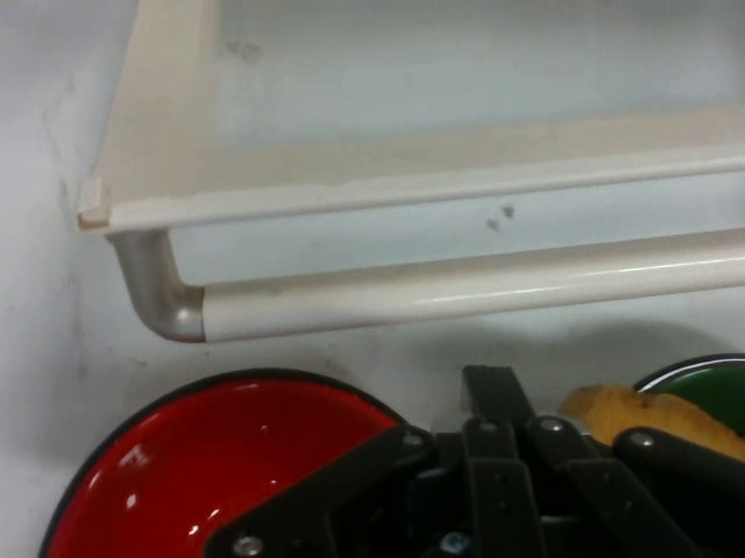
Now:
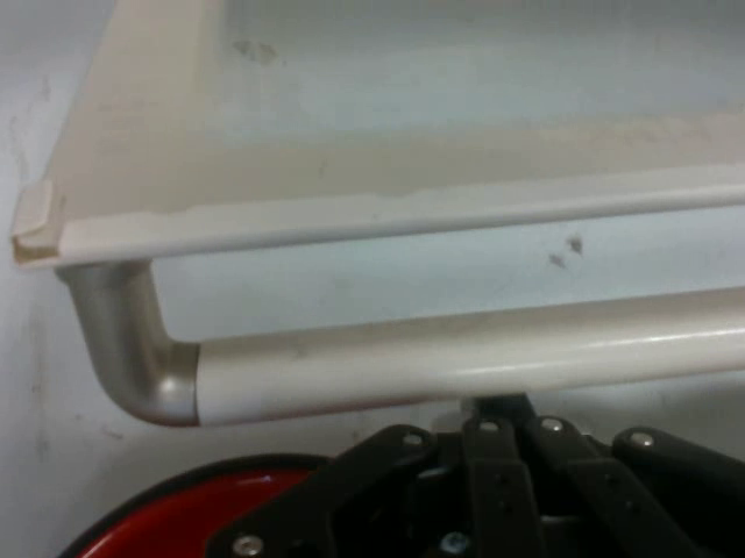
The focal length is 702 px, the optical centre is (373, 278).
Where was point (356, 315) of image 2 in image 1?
[329, 269]
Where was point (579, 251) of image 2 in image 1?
[510, 216]
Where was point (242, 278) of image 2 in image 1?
[237, 240]
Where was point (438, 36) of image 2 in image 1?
[398, 33]
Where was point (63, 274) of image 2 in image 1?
[111, 239]
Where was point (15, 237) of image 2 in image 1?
[79, 214]
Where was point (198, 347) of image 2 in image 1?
[203, 289]
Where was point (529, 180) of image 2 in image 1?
[421, 172]
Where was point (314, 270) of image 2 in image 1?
[295, 233]
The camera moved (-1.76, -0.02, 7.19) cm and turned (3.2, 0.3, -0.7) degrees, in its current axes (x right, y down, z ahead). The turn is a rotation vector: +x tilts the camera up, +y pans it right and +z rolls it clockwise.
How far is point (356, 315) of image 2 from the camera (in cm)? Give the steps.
In image 1: (329, 269)
Lens distortion: small
Without the rotation = (329, 269) rotated by (-3.2, -0.3, 0.7) degrees = (325, 308)
Disparity in x = 325 − 356 = -31 px
Pixels from centre = 325 − 373 = -48 px
Depth = (focal length × move right − pixels from centre × move ahead) / disparity = (702 × (-1.76) − (-48) × 7.19) / (-31) = (-1235.52 − (-345.12)) / (-31) = -890.4 / (-31) = 28.7 cm
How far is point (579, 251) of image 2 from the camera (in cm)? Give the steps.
In image 1: (510, 216)
Lens distortion: small
Without the rotation = (510, 216) rotated by (-3.2, -0.3, 0.7) degrees = (506, 257)
Disparity in x = 506 − 579 = -73 px
Pixels from centre = 506 − 373 = 133 px
Depth = (focal length × move right − pixels from centre × move ahead) / disparity = (702 × (-1.76) − 133 × 7.19) / (-73) = (-1235.52 − 956.27) / (-73) = -2191.79 / (-73) = 30.0 cm
